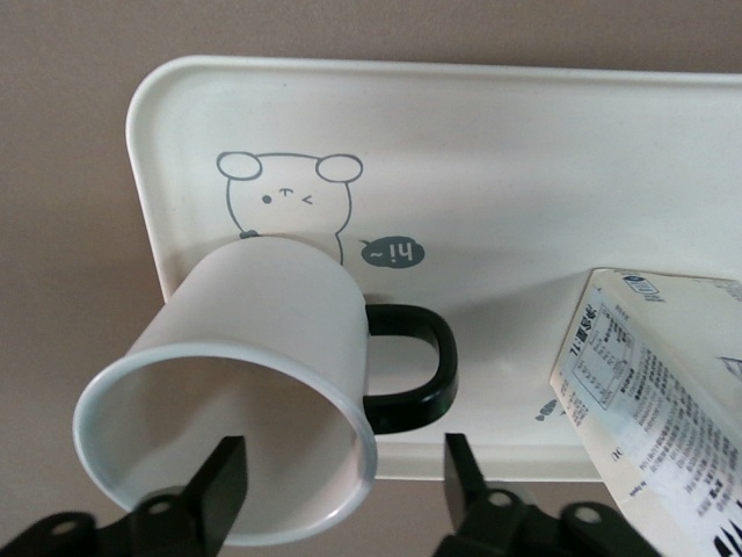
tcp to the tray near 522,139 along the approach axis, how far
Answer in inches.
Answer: Close to 1.0 inches.
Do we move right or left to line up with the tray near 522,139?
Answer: Right, no doubt.
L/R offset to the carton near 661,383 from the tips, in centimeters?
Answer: Just about 11.6 centimeters to the right.
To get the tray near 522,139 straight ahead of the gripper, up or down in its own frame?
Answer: Go up.
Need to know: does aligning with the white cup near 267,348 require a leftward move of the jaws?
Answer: Yep
